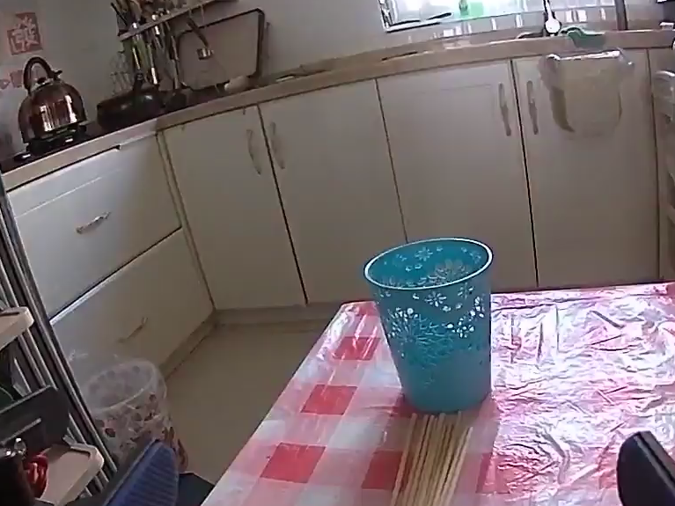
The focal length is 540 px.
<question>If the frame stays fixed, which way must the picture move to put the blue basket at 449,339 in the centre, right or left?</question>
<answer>left</answer>
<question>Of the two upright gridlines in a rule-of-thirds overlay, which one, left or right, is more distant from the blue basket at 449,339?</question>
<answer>left</answer>
